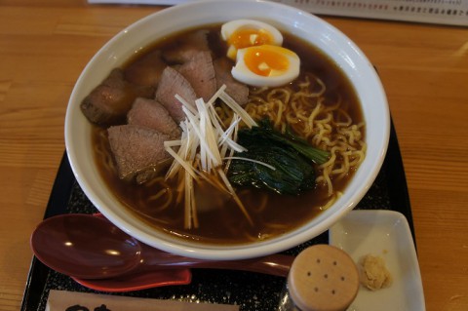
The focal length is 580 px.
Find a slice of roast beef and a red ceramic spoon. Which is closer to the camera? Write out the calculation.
Slice of roast beef: at (112, 99), depth ≈ 41.4 cm
Red ceramic spoon: at (122, 252), depth ≈ 36.4 cm
Comparison: 36.4 < 41.4
Closer: red ceramic spoon
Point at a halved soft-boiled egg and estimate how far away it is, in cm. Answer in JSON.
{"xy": [266, 65], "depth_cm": 44.8}
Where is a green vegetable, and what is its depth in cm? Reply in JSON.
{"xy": [277, 157], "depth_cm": 39.4}
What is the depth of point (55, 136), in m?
0.46
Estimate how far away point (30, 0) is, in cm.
57.0
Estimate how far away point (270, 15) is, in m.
0.47
